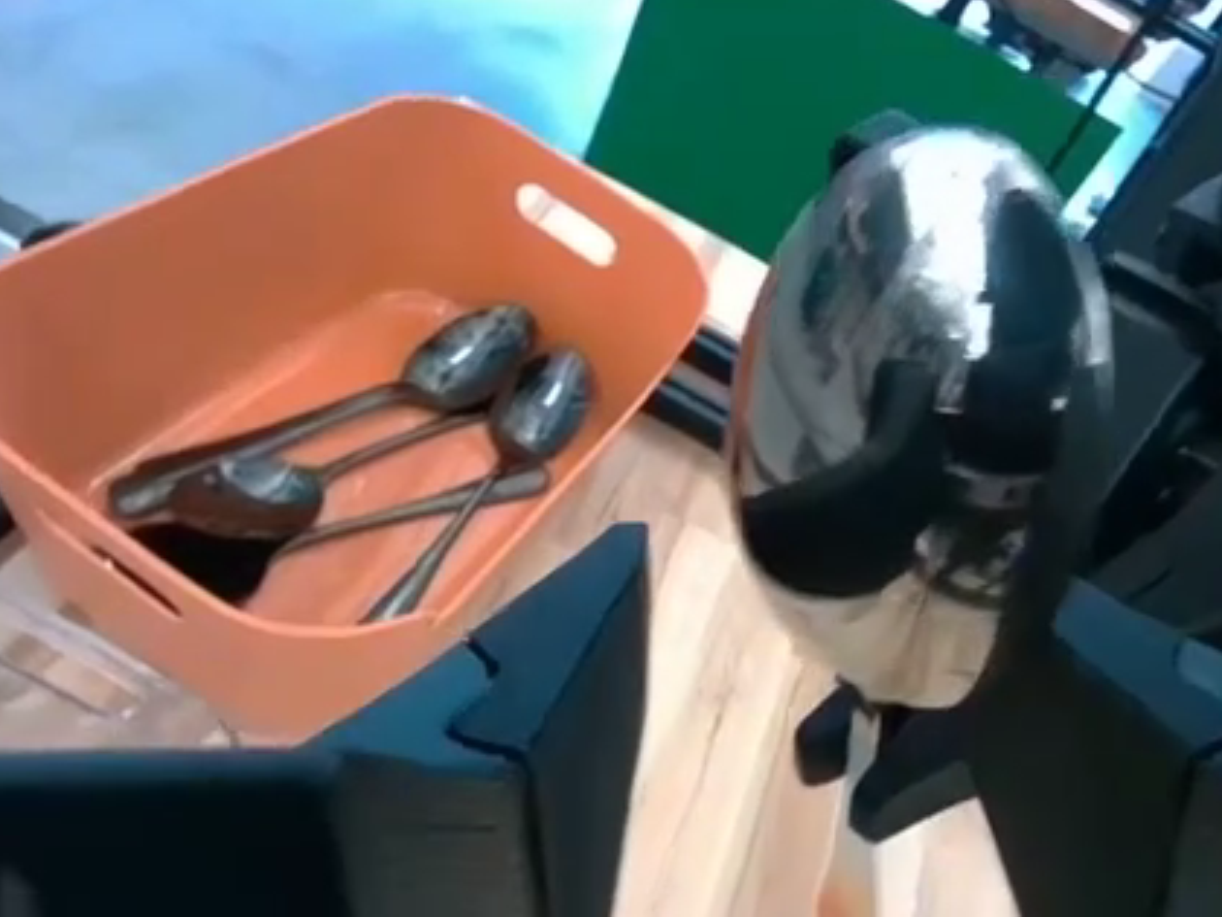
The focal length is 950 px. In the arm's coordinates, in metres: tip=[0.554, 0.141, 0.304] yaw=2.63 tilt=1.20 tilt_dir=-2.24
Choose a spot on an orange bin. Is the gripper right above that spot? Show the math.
Orange bin: at (245, 301)
Going straight down, the gripper lands at: (791, 567)
Error right in the image ≈ -0.141 m
Error up in the image ≈ 0.276 m
Image right, in the arm's axes = (cos(yaw), sin(yaw)) = (cos(2.63), sin(2.63)) = (-0.872, 0.490)
Image up, in the arm's axes = (-sin(yaw), cos(yaw)) = (-0.490, -0.872)
Move = error right × image right + error up × image up = -0.141 × (-0.872, 0.490) + 0.276 × (-0.490, -0.872) = (-0.012, -0.310) m
New position = tip + move = (0.554, 0.141) + (-0.012, -0.310) = (0.542, -0.169) m
Length of the move = √((-0.012)² + (-0.310)²) = 0.310 m
Lined up (within 0.02 m)? 0.310 ≥ 0.02, so no
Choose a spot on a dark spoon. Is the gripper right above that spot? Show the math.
Dark spoon: at (536, 417)
Going straight down, the gripper lands at: (791, 567)
Error right in the image ≈ 0.001 m
Error up in the image ≈ 0.278 m
Image right, in the arm's axes = (cos(yaw), sin(yaw)) = (cos(2.63), sin(2.63)) = (-0.872, 0.490)
Image up, in the arm's axes = (-sin(yaw), cos(yaw)) = (-0.490, -0.872)
Move = error right × image right + error up × image up = 0.001 × (-0.872, 0.490) + 0.278 × (-0.490, -0.872) = (-0.137, -0.242) m
New position = tip + move = (0.554, 0.141) + (-0.137, -0.242) = (0.417, -0.101) m
Length of the move = √((-0.137)² + (-0.242)²) = 0.278 m
Lined up (within 0.02 m)? 0.278 ≥ 0.02, so no
